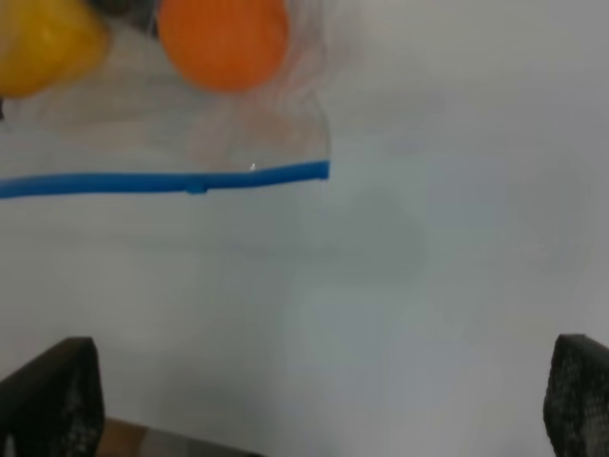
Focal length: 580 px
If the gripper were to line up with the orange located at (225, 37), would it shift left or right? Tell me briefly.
My answer: left.
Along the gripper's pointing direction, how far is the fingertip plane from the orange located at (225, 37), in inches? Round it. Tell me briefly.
10 inches.
